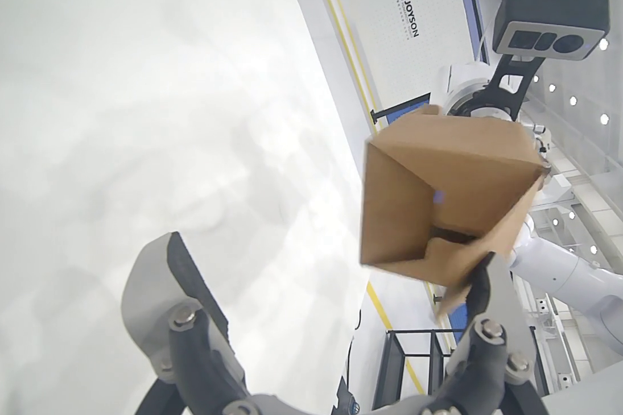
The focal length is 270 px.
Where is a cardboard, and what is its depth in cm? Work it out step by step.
Location: (482, 170)
Edges: (364, 181), (526, 213)
Size in pixels = sqrt((526 - 364)^2 + (213 - 181)^2) = 165 px
True size: about 7.6 cm
Depth = focal length * true size / size in pixels = 270 * 7.6 / 165 = 12.4 cm
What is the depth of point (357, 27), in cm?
251.2
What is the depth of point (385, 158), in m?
0.135
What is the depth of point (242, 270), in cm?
30.4
